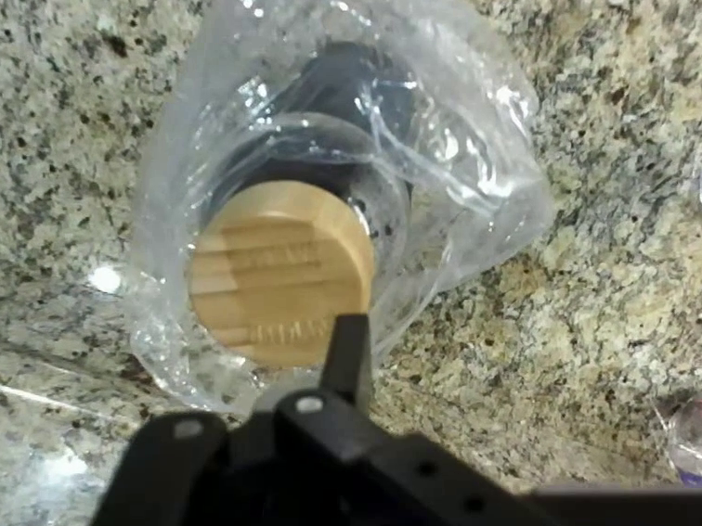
camera depth of point (387, 186): 8.8 inches.
depth order point (432, 325) vs point (632, 3) - farther: Point (432, 325).
measured depth of point (302, 343): 7.6 inches.
camera depth of point (112, 432): 14.1 inches.
